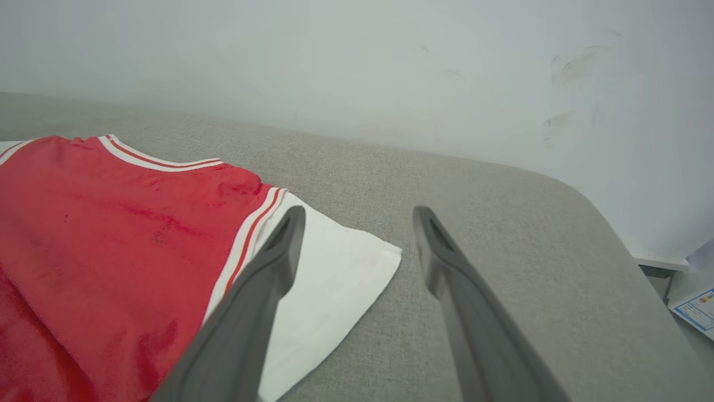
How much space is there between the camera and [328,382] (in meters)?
0.162

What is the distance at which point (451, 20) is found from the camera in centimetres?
40.3

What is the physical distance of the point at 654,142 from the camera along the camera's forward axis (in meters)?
0.470

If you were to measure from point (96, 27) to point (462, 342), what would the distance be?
2.449 ft

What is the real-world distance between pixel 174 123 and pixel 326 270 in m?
0.318

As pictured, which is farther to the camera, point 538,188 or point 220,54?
point 220,54

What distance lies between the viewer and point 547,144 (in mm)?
505

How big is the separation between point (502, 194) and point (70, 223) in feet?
1.407

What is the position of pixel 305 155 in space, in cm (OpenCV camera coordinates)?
(-6.2, -5.3, 33.6)

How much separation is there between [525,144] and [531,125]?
0.038 meters

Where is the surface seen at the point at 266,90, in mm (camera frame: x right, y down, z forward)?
(-169, -205, 515)

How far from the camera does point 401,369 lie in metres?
0.172

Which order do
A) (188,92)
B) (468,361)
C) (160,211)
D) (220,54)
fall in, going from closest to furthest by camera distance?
(468,361) < (160,211) < (220,54) < (188,92)

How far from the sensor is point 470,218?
281 millimetres

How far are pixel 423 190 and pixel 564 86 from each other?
13.60 inches

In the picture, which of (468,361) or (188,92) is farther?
(188,92)

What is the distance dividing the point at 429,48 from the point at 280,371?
0.468 meters

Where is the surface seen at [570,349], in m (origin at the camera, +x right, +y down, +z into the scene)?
(0.159, 0.112, 0.193)

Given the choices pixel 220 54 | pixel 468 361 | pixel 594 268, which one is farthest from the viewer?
pixel 220 54

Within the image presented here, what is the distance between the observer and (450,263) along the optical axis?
0.262 ft

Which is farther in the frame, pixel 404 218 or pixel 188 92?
pixel 188 92

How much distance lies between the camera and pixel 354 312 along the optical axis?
0.629 ft

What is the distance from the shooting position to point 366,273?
21.3cm
